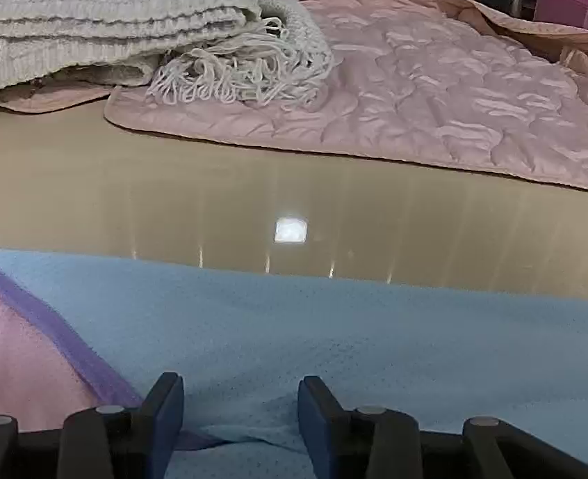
Does the gap between the lens and the garment located at column 380, row 339 exceed 50 centimetres?
A: Yes
B: No
=> B
In this picture, how far from the camera is the point at column 486, row 264?
A: 17 centimetres
B: 25 centimetres
=> B
What's the z-distance of the point at column 553, row 90 from the camera?
A: 80 centimetres
B: 52 centimetres
=> B
Report the depth value at the point at column 279, row 182.
A: 29 centimetres
B: 55 centimetres
=> A
